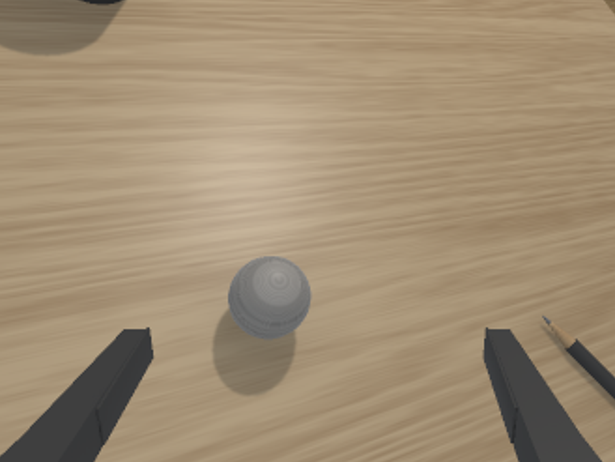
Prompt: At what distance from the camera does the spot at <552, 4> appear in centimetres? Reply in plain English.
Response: The camera depth at the spot at <552, 4> is 54.5 cm.

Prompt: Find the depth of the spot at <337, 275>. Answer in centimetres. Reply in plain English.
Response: From the look of it, the spot at <337, 275> is 32.7 cm from the camera.

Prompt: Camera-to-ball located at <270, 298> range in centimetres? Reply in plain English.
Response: Seen from the camera, the ball located at <270, 298> lies at a depth of 26.9 cm.

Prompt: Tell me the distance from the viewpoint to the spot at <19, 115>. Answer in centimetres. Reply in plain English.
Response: The z-distance from the camera to the spot at <19, 115> is 32.6 cm.

